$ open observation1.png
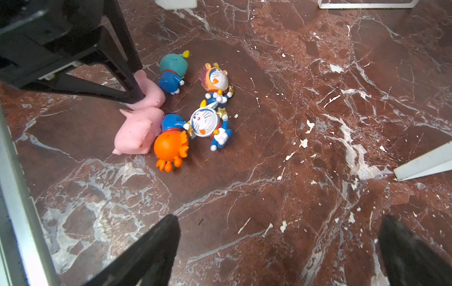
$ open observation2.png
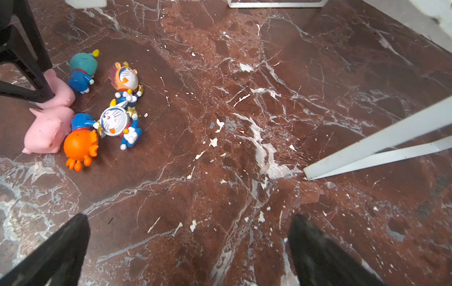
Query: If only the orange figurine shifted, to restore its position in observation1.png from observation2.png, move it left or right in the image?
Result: right
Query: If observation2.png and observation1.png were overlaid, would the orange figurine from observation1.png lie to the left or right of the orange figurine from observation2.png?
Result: right
